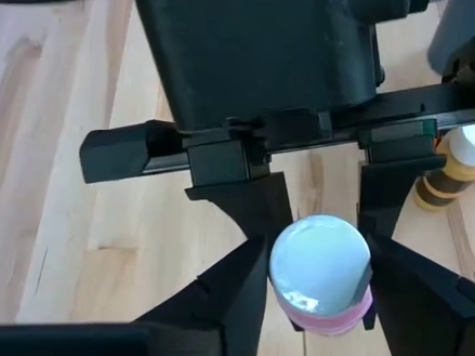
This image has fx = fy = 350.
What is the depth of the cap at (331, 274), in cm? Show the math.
Real size ≈ 2.7 cm
Edges: (269, 274), (371, 274)
Size in pixels = 371 - 269 = 102 px
Distance from the camera = focal length × real size / size in pixels = 350 × 2.7 / 102 = 9.3 cm
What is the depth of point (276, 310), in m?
0.262
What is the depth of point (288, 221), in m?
0.161
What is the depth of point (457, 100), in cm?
12.9
